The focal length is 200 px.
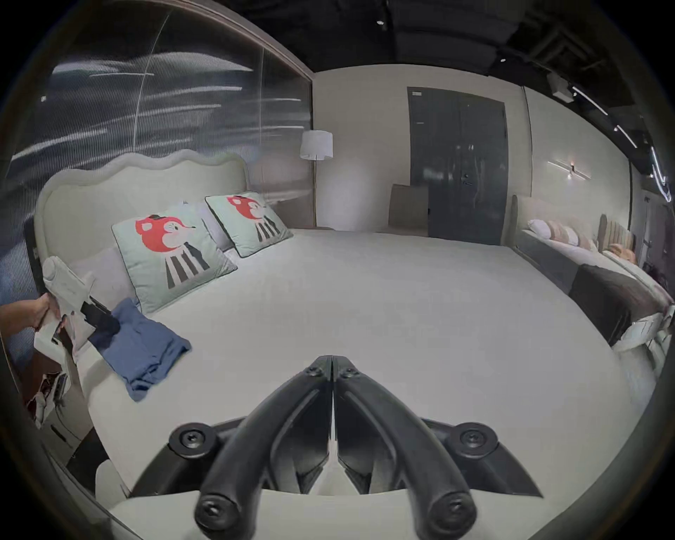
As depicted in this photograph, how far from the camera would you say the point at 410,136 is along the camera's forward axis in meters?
2.159

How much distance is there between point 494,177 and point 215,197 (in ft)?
10.355

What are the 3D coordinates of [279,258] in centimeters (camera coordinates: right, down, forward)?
(-25.6, -5.4, 86.1)

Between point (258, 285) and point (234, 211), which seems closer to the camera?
point (258, 285)

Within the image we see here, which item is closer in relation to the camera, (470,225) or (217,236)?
(217,236)

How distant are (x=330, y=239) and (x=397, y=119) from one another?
226.3 cm

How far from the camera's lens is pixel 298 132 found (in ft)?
7.046

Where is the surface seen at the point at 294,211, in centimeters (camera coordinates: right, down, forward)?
(-52.5, -72.5, 233.9)

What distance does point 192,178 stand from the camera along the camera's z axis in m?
0.947

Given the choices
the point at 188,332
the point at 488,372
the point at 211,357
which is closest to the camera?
the point at 488,372

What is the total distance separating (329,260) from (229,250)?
1.956 ft

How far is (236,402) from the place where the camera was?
0.252m

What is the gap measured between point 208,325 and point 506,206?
3.374 meters

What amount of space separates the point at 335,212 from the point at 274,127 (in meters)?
1.456

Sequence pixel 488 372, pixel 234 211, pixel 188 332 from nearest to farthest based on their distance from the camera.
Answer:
1. pixel 488 372
2. pixel 188 332
3. pixel 234 211

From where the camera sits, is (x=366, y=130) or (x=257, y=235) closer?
(x=257, y=235)

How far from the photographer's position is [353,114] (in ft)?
7.319

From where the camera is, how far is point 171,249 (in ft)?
1.783

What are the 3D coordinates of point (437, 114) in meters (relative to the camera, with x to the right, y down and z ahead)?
(1.340, -2.103, 1.910)

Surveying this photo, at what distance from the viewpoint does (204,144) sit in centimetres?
99.5

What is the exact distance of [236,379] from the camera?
0.293 m

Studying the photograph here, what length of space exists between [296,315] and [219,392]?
0.854 ft

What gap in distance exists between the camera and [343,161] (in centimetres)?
252.5
